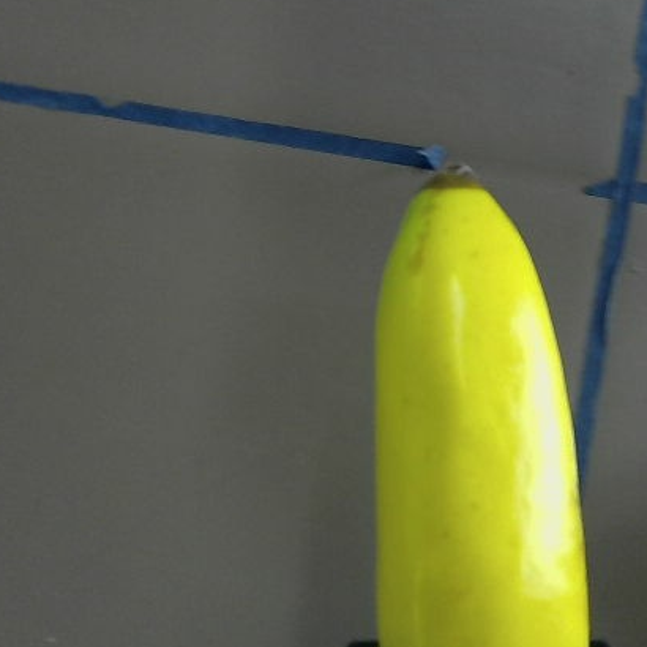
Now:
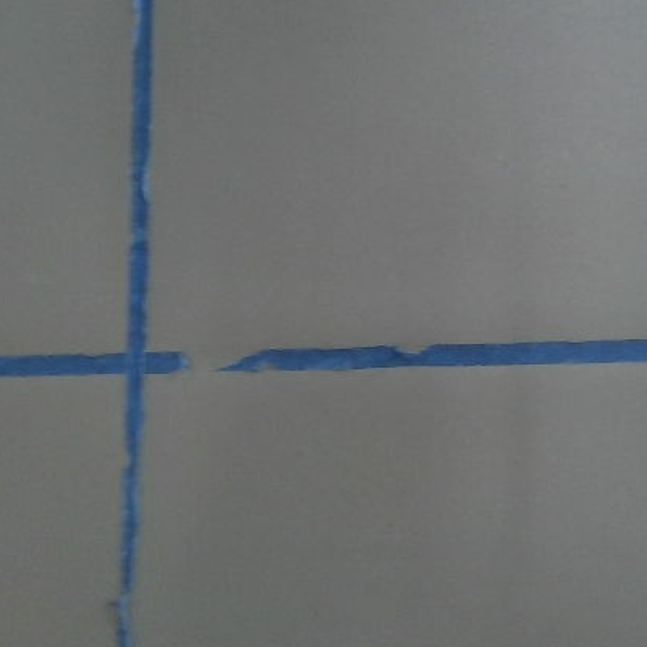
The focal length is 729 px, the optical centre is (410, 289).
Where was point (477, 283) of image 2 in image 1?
[174, 54]
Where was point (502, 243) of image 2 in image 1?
[202, 24]
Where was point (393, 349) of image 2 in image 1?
[94, 99]
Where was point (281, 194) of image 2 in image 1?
out of view
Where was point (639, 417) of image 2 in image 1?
[281, 193]
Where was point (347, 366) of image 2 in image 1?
[54, 107]
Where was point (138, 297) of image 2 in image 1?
out of view
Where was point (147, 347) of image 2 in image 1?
out of view
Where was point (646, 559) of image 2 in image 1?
[260, 308]
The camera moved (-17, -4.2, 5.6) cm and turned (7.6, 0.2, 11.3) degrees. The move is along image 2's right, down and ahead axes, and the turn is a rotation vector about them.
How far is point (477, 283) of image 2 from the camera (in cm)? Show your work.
In image 1: (174, 54)
Lens distortion: small
Corrected for the turn = (174, 54) rotated by (-7.6, -0.2, -11.3) degrees = (147, 205)
Disparity in x = 147 - 477 = -330 px
Pixels from centre = 147 - 410 = -263 px
Depth = (focal length · move right - pixels from centre · move ahead) / disparity = (729 · (-17) - (-263) · 5.6) / (-330) = (-12393 - (-1472.8)) / (-330) = -10920.2 / (-330) = 33.1 cm
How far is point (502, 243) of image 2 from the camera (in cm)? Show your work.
In image 1: (202, 24)
Lens distortion: small
Corrected for the turn = (202, 24) rotated by (-7.6, -0.2, -11.3) degrees = (169, 172)
Disparity in x = 169 - 502 = -333 px
Pixels from centre = 169 - 410 = -241 px
Depth = (focal length · move right - pixels from centre · move ahead) / disparity = (729 · (-17) - (-241) · 5.6) / (-333) = (-12393 - (-1349.6)) / (-333) = -11043.4 / (-333) = 33.2 cm
